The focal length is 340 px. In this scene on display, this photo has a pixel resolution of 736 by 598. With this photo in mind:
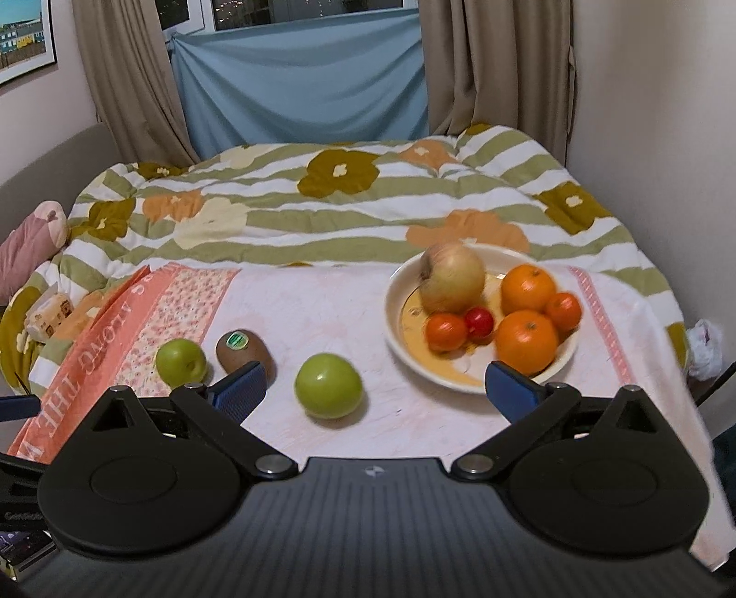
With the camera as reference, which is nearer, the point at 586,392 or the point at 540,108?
the point at 586,392

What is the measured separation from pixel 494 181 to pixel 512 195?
70 millimetres

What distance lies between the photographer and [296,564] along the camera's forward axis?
0.106 ft

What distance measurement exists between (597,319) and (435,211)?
0.567 metres

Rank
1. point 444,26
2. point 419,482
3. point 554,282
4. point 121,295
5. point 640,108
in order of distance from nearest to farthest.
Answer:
point 419,482 < point 554,282 < point 121,295 < point 640,108 < point 444,26

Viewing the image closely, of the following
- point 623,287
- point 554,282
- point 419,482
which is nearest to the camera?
point 419,482

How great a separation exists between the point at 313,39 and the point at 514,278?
1419 millimetres

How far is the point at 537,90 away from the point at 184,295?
1.447 meters

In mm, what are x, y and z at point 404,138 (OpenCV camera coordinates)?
(146, -671, 1494)

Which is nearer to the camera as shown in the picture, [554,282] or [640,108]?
[554,282]

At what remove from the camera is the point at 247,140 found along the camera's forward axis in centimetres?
148.7

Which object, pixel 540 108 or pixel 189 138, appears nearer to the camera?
pixel 540 108

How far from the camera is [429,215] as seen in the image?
0.840 m

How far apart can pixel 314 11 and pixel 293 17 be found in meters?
0.099

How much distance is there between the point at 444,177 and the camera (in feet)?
3.198

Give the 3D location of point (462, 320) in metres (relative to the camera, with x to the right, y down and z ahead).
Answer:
(0.083, 0.035, 0.309)

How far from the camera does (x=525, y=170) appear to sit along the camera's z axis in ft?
3.219

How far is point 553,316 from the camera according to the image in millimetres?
280

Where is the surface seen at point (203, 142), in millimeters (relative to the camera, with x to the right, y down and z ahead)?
(-842, -700, 1462)

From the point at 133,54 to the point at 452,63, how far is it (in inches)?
53.27

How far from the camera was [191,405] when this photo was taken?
0.252 ft

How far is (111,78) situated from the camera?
3.362 feet

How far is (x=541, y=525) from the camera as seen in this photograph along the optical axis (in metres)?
0.035
